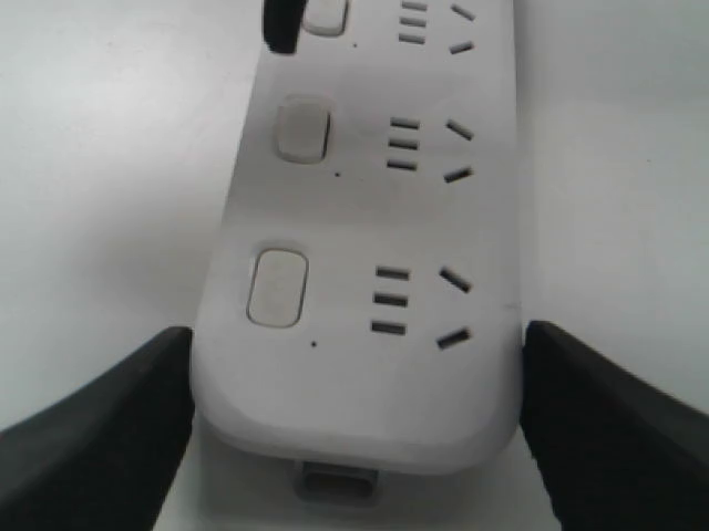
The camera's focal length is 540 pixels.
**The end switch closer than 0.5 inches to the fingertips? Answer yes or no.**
No.

